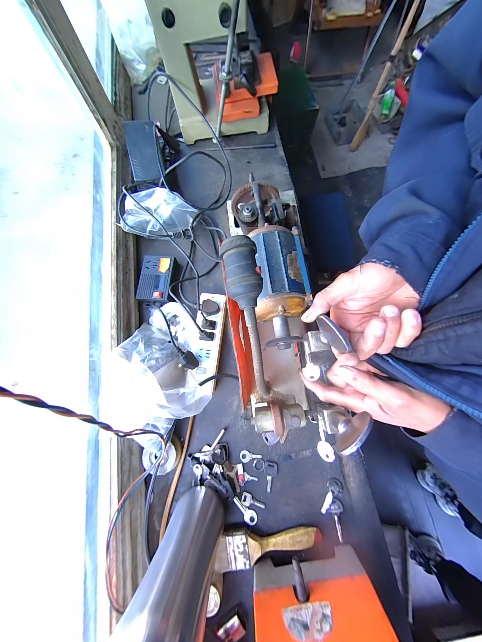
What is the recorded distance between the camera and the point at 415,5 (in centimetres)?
79.1

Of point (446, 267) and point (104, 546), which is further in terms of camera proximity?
point (104, 546)

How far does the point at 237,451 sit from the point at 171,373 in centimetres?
18.8

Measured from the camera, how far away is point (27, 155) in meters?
1.221

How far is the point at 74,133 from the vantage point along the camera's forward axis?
1222 millimetres

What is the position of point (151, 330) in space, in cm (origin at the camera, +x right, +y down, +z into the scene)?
(-17.6, 1.8, 40.1)

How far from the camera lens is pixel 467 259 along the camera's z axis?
156 millimetres

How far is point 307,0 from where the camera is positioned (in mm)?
975

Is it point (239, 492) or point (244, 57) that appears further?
point (244, 57)

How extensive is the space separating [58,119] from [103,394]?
1717 mm

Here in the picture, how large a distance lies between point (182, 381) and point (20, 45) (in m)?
1.677

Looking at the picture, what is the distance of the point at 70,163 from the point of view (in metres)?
1.308

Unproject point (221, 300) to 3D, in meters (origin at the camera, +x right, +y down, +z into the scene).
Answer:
(-0.039, -0.042, 0.412)

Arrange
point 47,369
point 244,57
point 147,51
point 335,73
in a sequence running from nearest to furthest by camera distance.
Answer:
1. point 244,57
2. point 147,51
3. point 47,369
4. point 335,73

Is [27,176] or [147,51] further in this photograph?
[27,176]

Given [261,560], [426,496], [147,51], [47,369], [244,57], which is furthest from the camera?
[47,369]

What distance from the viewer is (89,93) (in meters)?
0.371

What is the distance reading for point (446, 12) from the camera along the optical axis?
3.386 feet

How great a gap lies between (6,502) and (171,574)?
2.375ft

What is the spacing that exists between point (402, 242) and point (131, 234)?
0.470 meters

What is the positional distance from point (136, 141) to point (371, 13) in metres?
1.589

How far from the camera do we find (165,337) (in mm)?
395

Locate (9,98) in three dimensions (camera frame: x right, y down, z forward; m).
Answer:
(-1.185, -1.136, 1.044)
